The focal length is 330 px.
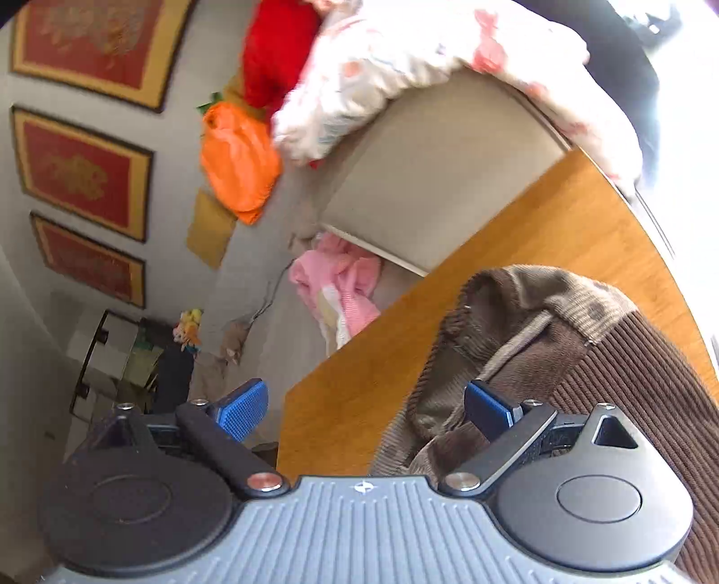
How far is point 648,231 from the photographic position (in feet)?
0.459

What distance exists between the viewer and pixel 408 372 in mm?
308

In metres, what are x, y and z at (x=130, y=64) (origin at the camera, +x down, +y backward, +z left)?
(-0.909, -0.778, 0.882)

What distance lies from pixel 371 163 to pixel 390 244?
0.362 ft

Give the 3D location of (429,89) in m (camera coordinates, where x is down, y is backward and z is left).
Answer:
(-0.163, -0.213, -0.050)

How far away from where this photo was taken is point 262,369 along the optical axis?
1.153m

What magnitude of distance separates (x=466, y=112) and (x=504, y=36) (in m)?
0.081

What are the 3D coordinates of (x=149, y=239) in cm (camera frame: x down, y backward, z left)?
(-38.0, -163.4, 124.0)

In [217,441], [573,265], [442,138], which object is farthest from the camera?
[442,138]

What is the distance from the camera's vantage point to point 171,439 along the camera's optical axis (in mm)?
74

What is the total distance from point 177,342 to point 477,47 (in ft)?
8.944

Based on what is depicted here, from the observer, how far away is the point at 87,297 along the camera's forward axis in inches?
88.71

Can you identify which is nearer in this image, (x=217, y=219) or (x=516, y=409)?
(x=516, y=409)

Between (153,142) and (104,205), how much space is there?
623 mm

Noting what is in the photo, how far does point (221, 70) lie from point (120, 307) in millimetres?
2310

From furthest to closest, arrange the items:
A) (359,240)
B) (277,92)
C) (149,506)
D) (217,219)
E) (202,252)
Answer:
(202,252) → (217,219) → (277,92) → (359,240) → (149,506)

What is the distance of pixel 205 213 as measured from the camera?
4.525ft

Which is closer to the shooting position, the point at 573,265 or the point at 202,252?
the point at 573,265

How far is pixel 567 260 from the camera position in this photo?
19.2 centimetres

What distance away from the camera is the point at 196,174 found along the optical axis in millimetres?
1267

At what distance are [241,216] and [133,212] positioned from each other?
2.902 ft

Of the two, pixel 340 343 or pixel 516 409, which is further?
pixel 340 343

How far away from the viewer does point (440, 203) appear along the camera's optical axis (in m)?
0.316
